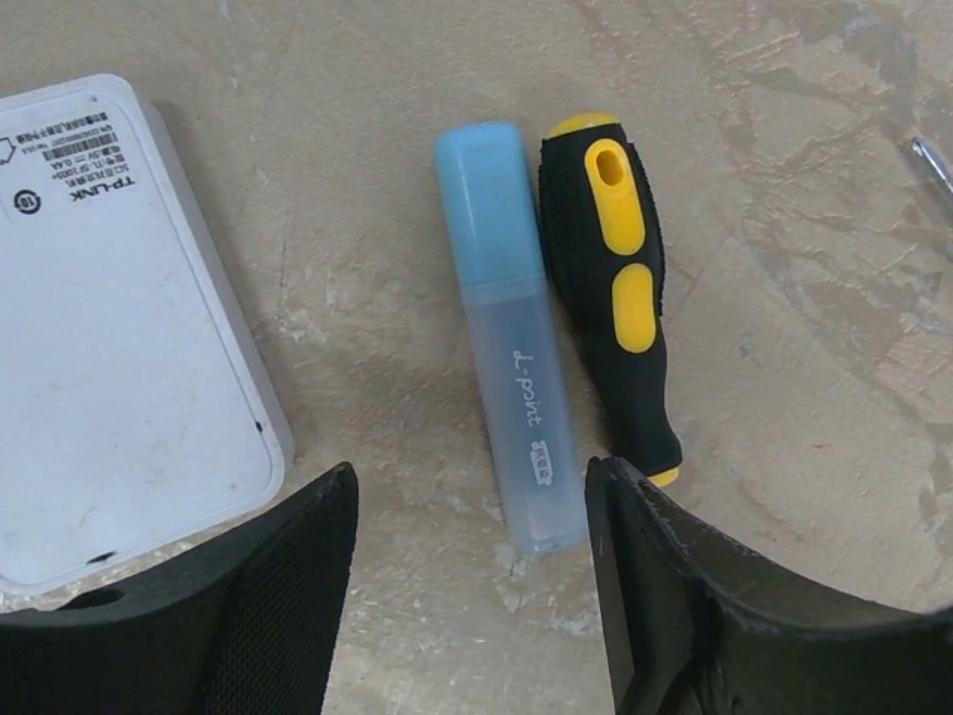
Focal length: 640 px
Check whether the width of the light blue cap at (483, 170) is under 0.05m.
Yep
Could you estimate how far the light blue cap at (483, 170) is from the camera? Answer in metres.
0.163
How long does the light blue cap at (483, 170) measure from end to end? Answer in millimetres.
41
